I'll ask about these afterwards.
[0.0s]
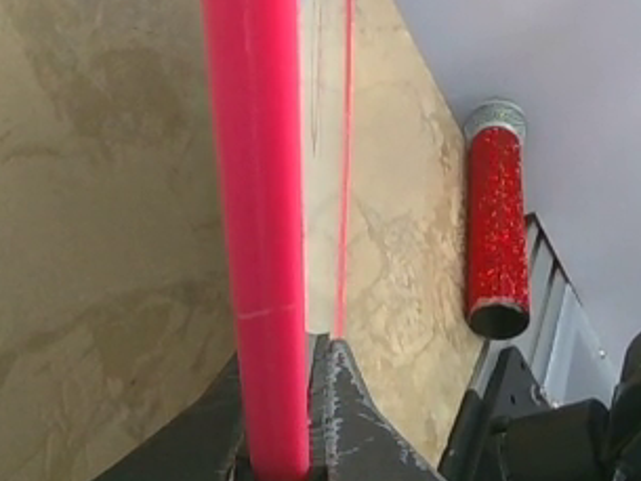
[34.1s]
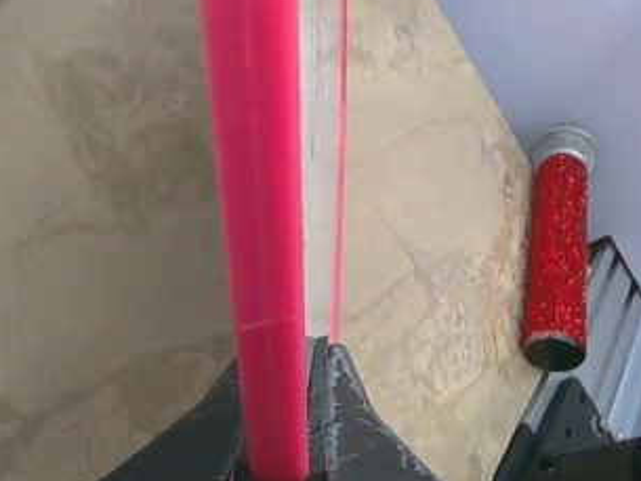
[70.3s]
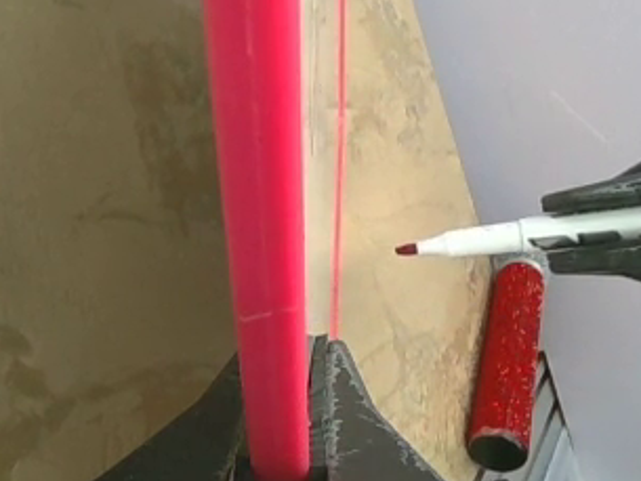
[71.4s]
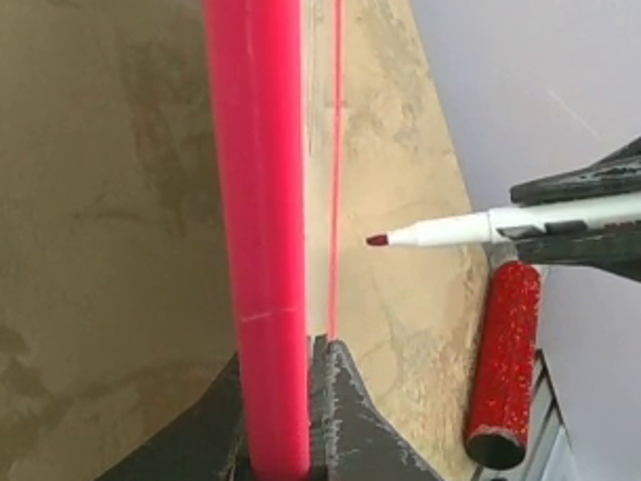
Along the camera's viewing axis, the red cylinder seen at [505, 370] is 22 inches out.
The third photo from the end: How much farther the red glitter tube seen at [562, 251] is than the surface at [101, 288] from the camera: 10 inches.
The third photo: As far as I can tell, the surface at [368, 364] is 17 inches from the camera.
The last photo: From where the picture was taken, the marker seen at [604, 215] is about 9 inches away.
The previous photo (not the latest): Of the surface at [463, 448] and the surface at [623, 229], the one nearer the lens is the surface at [623, 229].
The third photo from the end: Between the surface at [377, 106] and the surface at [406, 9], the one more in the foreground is the surface at [377, 106].
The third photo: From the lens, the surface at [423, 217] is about 22 inches away.
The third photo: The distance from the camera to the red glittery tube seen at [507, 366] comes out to 23 inches.
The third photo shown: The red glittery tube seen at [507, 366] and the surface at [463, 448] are 3 inches apart.
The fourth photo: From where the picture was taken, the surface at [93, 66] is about 12 inches away.
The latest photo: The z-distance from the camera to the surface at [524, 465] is 24 inches.
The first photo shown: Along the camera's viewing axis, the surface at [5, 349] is 9 inches out.
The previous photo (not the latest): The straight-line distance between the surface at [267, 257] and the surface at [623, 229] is 7 inches.
